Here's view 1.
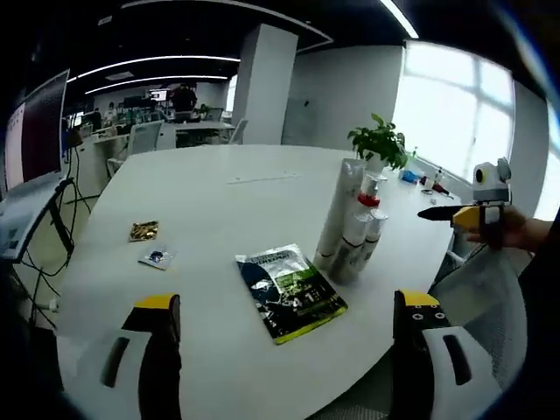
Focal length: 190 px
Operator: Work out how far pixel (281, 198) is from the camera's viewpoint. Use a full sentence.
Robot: The picture puts pixel (281, 198) at a depth of 52 cm.
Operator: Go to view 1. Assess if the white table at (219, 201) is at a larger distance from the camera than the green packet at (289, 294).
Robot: yes
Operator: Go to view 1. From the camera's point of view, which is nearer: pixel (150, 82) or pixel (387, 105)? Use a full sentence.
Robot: Between pixel (387, 105) and pixel (150, 82), the nearer to the camera turns out to be pixel (387, 105).
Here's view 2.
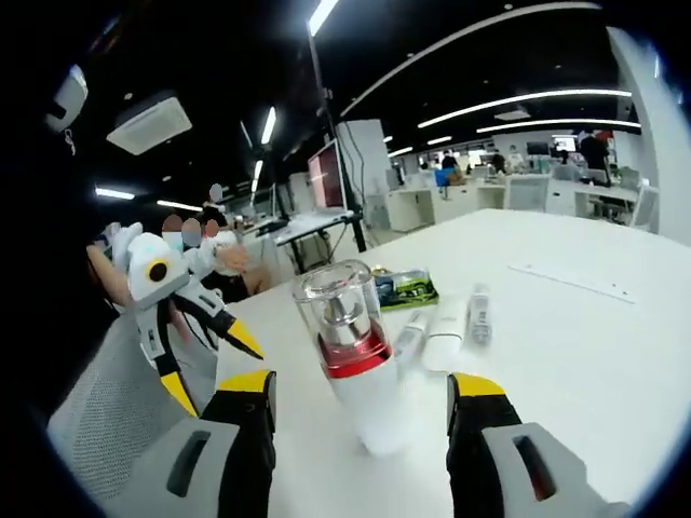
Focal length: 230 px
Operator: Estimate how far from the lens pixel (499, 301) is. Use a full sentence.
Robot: Seen from the camera, pixel (499, 301) lies at a depth of 32 cm.
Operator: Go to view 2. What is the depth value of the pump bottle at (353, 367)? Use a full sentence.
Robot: Seen from the camera, the pump bottle at (353, 367) lies at a depth of 11 cm.
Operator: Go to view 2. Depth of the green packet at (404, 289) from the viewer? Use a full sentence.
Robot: The estimated depth of the green packet at (404, 289) from the camera is 43 cm.
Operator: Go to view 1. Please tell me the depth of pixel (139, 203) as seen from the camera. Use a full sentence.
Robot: The estimated depth of pixel (139, 203) from the camera is 38 cm.
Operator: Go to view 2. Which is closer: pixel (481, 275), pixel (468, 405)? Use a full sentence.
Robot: Looking at pixel (481, 275) and pixel (468, 405), the camera sits closer to pixel (468, 405).
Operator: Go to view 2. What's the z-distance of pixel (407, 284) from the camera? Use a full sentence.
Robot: The camera sees pixel (407, 284) at a depth of 45 cm.
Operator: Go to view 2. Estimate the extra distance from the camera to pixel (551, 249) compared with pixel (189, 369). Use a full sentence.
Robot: Subtracting the depth of pixel (189, 369) from that of pixel (551, 249) gives 14 cm.
